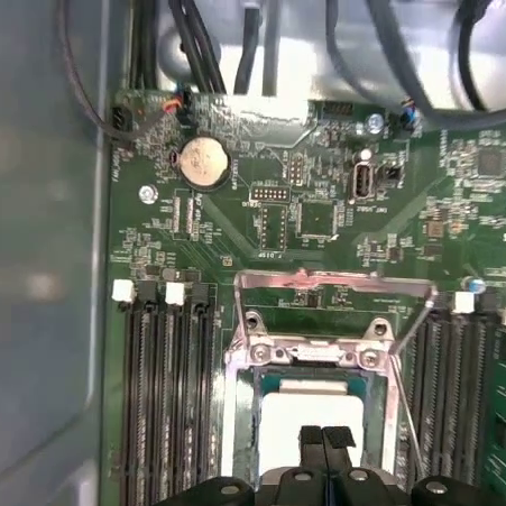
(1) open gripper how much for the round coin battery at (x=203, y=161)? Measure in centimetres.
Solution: ~2.1 cm
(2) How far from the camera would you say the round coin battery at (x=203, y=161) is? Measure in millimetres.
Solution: ~185 mm
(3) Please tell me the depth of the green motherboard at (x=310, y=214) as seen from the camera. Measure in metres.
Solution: ~0.194 m
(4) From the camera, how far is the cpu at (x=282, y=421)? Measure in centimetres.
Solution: ~18.9 cm
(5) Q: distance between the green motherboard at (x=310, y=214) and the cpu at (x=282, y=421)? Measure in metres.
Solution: ~0.089 m
